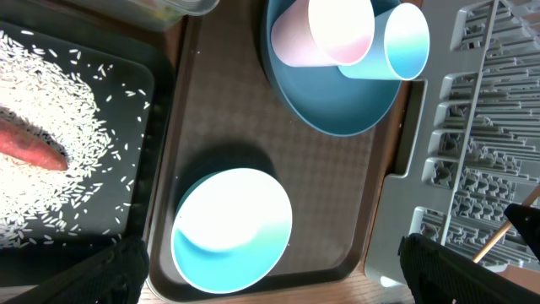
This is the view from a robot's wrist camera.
> After the pinkish cup at [325, 34] and the orange carrot at [30, 148] trade places, the pinkish cup at [325, 34] ends up on which side of where it started in the image, left or right?
Left.
> Would a leftward sideways sweep of the gripper, in the camera's view, be the direction that could clip the orange carrot at [30, 148]?
Yes.
